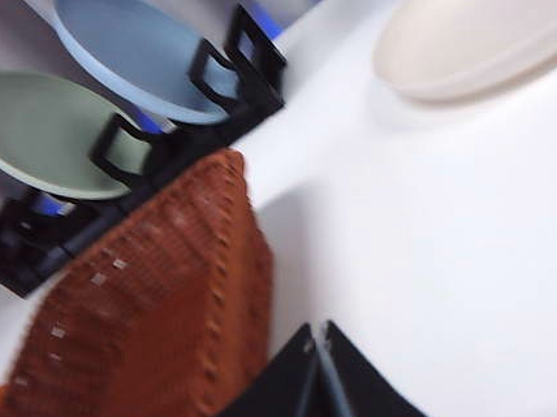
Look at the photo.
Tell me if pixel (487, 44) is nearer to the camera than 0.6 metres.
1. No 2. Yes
2
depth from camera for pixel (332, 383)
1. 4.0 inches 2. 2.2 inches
1
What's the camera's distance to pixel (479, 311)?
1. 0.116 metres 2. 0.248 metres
2
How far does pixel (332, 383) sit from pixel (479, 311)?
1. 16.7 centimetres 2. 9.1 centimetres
1
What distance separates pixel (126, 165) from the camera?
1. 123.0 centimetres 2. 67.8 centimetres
2
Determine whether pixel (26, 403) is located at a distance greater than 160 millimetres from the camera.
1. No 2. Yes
2
